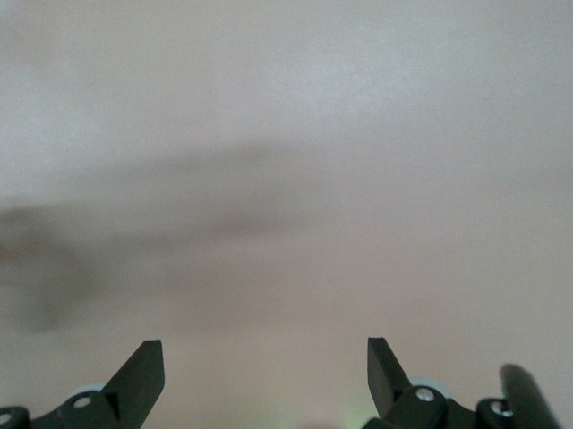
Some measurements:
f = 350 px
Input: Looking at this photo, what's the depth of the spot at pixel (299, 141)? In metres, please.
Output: 0.532m
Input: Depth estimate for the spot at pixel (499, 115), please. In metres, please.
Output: 0.513m
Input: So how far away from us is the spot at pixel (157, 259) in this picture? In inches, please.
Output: 23.4in
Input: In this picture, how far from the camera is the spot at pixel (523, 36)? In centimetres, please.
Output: 48.1cm
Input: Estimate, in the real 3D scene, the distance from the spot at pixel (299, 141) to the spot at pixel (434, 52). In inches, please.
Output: 9.0in
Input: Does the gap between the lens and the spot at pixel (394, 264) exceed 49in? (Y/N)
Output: N
